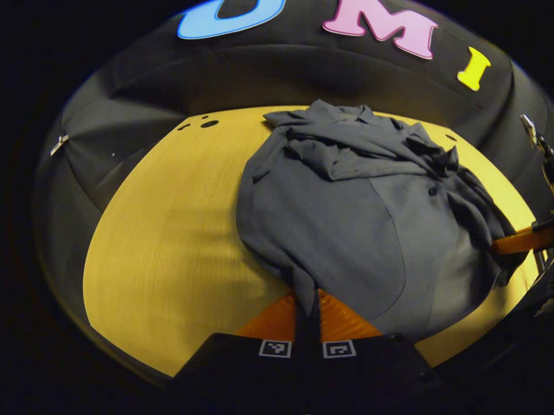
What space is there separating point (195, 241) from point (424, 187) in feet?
1.073

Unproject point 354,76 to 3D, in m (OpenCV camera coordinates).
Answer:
(0.202, -0.446, 0.381)

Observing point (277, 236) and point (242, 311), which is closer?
point (242, 311)

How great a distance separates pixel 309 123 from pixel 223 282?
0.991 ft

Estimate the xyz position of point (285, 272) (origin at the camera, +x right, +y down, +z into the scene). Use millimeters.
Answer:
(6, 66, 156)

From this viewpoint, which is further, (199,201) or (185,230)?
(199,201)

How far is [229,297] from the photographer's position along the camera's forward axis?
146mm

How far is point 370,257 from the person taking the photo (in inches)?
6.25

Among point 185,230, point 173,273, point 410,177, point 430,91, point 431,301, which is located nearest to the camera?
point 431,301

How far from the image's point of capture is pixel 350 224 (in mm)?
190

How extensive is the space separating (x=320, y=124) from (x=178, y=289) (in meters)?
0.343

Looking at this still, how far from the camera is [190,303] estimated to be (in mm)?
141

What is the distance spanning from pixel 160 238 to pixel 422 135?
0.546 metres

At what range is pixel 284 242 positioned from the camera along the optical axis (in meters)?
0.178

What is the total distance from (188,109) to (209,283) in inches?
24.82

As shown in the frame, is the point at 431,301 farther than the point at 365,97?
No

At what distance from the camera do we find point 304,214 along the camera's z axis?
20.3 cm

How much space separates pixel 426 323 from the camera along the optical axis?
0.308 ft

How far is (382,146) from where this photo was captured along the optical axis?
26.6 cm

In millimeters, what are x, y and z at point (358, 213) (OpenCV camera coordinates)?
(94, 8, 200)

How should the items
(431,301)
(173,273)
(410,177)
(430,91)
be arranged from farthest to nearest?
1. (430,91)
2. (410,177)
3. (173,273)
4. (431,301)

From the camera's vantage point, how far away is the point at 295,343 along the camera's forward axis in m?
0.064

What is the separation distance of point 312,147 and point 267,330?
0.262 meters
